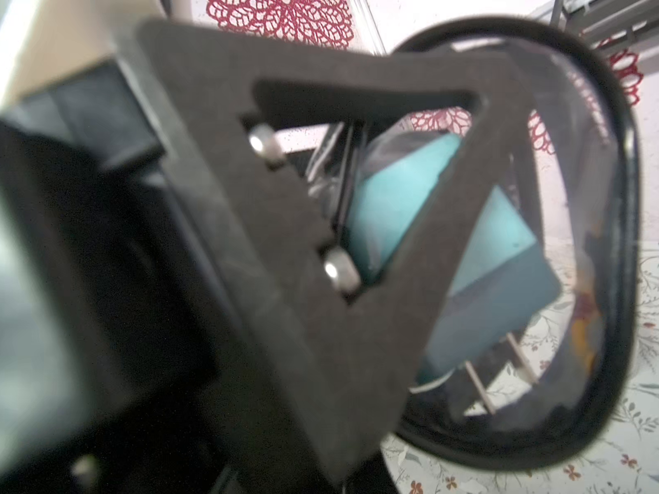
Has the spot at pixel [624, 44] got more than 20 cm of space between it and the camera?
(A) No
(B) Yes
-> (B)
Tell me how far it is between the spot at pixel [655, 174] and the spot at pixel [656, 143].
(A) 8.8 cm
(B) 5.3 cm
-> (B)
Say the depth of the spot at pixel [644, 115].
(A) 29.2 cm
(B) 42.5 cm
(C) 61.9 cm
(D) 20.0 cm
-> (B)
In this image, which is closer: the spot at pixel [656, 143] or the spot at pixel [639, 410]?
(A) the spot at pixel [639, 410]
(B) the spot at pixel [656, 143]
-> (A)
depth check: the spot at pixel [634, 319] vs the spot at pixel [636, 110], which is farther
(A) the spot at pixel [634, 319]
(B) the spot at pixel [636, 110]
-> (B)
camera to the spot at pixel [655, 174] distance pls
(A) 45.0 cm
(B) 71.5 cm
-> (A)
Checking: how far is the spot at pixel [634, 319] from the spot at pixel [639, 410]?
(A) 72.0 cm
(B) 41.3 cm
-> (B)
